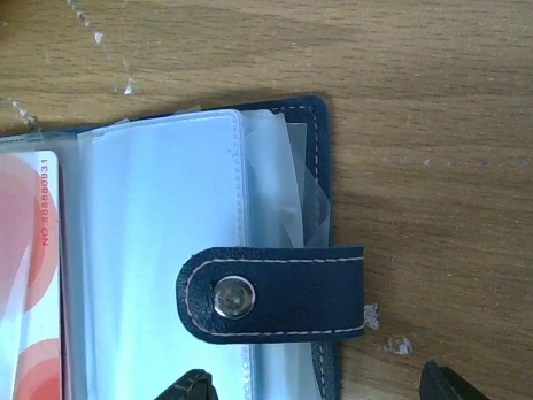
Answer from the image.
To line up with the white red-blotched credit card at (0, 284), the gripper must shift left.
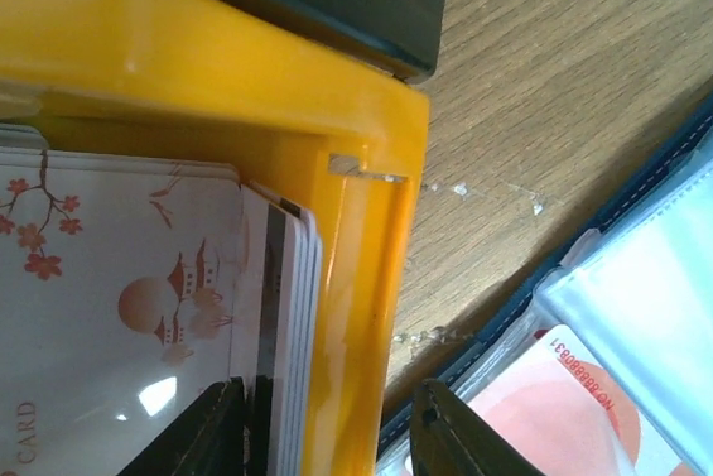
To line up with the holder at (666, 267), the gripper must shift right.
